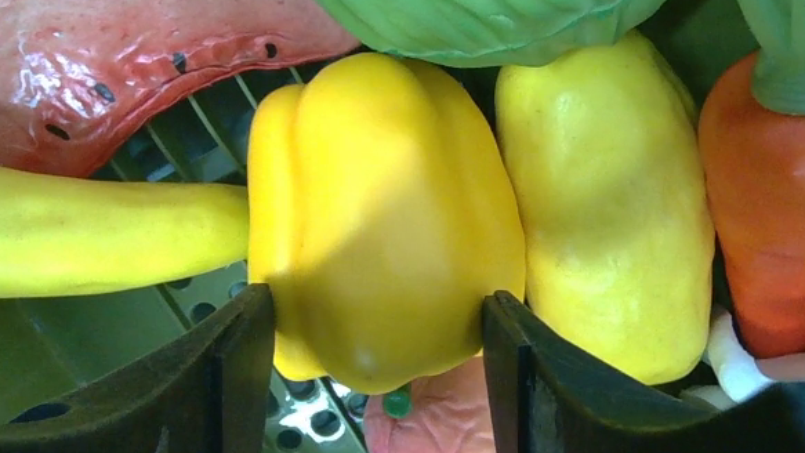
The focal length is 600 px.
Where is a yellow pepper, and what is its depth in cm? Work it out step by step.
Location: (384, 229)
Edge pixels: (330, 64), (422, 374)
Apparent size = sqrt((422 - 330)^2 + (374 - 64)^2) = 323 px
Real size ≈ 7.8 cm
Distance from the camera = focal length * real size / apparent size = 600 * 7.8 / 323 = 14.5 cm
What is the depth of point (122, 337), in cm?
21.1
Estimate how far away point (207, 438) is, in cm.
9.3
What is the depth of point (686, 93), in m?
0.162
